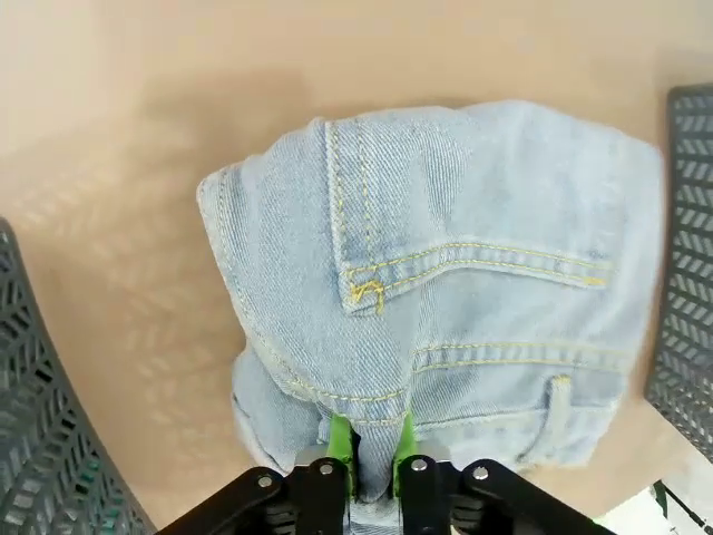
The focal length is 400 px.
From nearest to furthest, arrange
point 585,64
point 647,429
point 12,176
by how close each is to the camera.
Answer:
point 12,176 < point 585,64 < point 647,429

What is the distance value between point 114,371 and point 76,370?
2.9 centimetres

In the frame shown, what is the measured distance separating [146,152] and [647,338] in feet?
1.25

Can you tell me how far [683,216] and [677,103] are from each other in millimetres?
84

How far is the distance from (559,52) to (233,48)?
184mm

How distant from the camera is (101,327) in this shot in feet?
0.66

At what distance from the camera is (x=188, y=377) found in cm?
21.7

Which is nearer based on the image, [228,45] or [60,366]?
[228,45]

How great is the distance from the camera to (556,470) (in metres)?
0.30

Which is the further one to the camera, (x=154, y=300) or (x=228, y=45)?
(x=154, y=300)

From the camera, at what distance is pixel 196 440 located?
0.23m

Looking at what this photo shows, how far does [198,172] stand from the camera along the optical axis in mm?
186

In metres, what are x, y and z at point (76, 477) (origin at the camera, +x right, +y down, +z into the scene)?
(-0.168, 0.124, 0.178)

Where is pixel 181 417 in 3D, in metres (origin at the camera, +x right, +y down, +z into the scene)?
(-0.108, 0.091, 0.224)

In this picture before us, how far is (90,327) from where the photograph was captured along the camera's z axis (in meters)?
0.20

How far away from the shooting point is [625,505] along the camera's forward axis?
21.95 inches

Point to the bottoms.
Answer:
(468, 280)

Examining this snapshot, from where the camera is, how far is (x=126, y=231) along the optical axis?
7.40 inches
